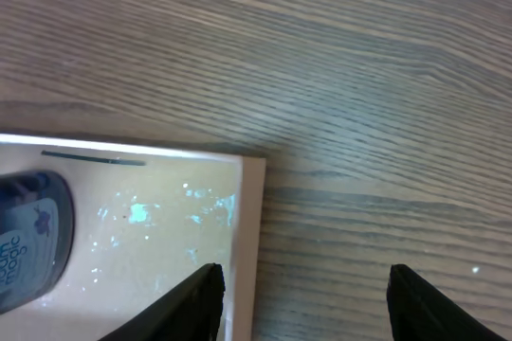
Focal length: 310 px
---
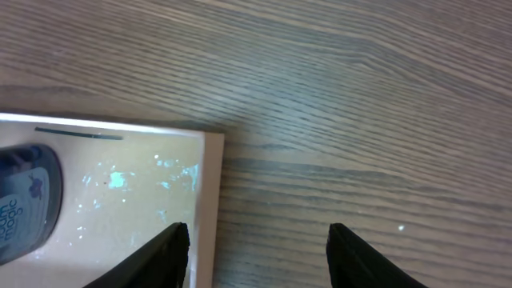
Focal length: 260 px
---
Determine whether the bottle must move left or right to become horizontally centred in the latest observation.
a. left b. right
b.
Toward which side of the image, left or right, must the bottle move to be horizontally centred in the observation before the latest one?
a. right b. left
a.
